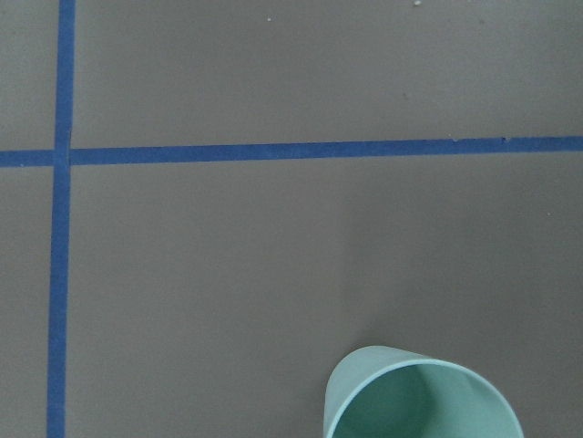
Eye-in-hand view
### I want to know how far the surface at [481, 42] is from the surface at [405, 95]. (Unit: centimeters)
6.0 centimeters

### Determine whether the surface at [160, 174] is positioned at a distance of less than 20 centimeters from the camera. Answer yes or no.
No

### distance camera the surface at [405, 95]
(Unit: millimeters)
258 millimeters

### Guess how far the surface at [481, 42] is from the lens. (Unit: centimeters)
26.3 centimeters

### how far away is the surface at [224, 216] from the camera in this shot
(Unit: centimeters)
24.9 centimeters

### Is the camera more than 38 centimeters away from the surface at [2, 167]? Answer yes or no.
No

